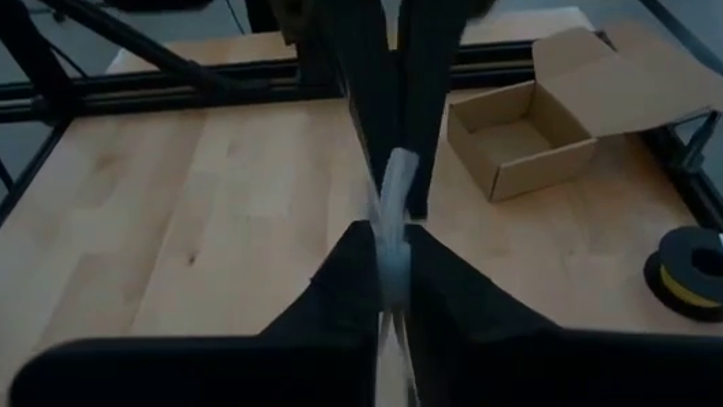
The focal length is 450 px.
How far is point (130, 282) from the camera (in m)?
0.43
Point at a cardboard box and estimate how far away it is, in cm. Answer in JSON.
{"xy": [605, 91], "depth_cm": 44.9}
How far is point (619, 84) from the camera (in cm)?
44.9
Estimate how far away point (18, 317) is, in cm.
41.4
